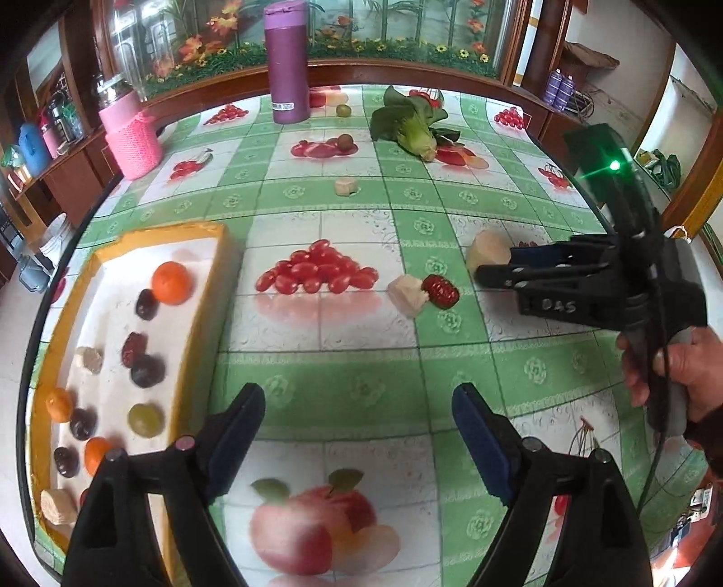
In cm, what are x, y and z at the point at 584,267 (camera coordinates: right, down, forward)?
(13.5, -2.6, 12.3)

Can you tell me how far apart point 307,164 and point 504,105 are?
1.491ft

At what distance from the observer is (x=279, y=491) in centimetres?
13.7

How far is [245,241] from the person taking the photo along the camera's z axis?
231mm

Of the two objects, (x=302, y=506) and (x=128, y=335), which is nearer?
(x=302, y=506)

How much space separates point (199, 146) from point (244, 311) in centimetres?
34.4

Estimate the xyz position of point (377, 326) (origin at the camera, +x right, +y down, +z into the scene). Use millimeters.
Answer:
(15, 11, 196)

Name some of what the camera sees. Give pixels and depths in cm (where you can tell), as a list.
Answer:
- pink jar (131,137)
- small beige cube (345,186): 25.5 cm
- brown fruit (345,141): 30.3 cm
- orange-rimmed tray (217,252): 17.3 cm
- purple flask (287,60)
- slice (488,249): 20.3 cm

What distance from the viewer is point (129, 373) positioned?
0.163 m

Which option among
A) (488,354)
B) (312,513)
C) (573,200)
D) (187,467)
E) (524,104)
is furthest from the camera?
(524,104)

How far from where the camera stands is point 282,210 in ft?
0.827

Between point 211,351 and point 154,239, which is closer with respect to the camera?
point 211,351

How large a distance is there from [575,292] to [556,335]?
0.382 ft

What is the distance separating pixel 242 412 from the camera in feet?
0.300

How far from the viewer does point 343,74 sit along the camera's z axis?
0.832 m

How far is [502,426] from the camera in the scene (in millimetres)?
79

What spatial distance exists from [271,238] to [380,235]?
0.098 meters

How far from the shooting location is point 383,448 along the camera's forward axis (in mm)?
155
